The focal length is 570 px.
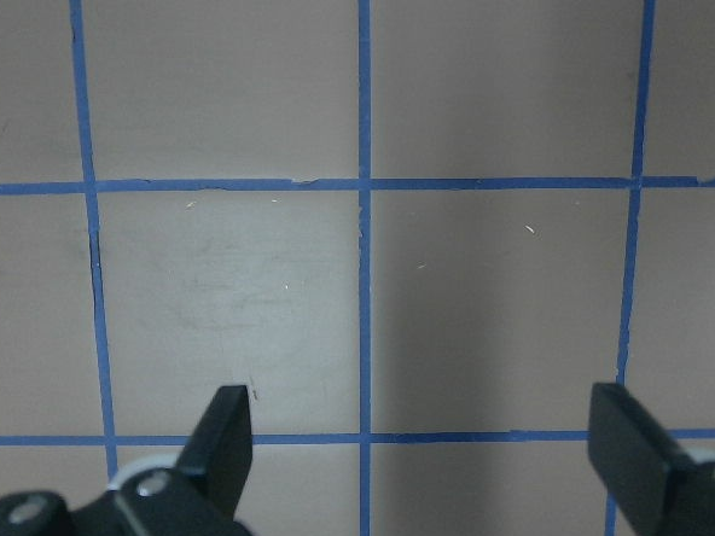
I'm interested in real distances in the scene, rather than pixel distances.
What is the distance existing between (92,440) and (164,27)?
1.257 feet

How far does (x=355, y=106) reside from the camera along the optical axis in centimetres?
48.8

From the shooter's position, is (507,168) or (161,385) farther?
(161,385)

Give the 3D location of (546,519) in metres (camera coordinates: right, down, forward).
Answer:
(0.186, 0.248, 0.553)

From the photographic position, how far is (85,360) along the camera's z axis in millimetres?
533

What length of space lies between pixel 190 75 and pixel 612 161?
0.376m

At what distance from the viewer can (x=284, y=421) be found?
0.540m

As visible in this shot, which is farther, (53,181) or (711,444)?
(711,444)

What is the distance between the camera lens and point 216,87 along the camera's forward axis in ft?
1.599

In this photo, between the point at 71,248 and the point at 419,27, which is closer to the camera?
the point at 419,27

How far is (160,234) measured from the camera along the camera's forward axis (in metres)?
0.511

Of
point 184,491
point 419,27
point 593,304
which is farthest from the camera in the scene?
point 593,304

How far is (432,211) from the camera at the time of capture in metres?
0.502

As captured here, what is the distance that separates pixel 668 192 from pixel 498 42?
20.3 centimetres

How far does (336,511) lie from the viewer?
0.555m

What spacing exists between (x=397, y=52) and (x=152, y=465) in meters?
0.442

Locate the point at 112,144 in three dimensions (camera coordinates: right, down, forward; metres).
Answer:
(-0.212, -0.108, 0.498)

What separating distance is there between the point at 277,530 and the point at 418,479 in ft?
0.484

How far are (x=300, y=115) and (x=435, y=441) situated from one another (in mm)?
327

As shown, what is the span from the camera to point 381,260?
20.10 inches

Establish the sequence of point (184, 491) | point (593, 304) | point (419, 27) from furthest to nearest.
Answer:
point (593, 304) > point (419, 27) > point (184, 491)

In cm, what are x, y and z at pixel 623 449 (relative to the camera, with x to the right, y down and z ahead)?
(5.8, 4.0, 12.2)

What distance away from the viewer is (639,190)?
0.495 m
